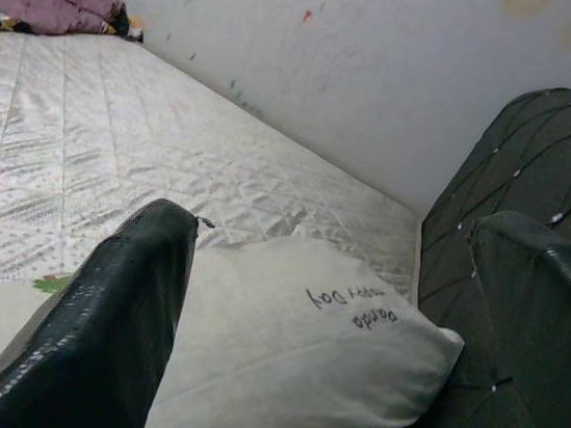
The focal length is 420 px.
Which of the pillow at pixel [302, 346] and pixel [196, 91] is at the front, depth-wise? The pillow at pixel [302, 346].
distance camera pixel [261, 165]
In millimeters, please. Approximately 1176 mm.
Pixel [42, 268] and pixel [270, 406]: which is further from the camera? Pixel [42, 268].
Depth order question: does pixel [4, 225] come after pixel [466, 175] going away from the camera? No.
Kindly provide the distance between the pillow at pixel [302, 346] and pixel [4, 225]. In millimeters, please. Approximately 447 mm.
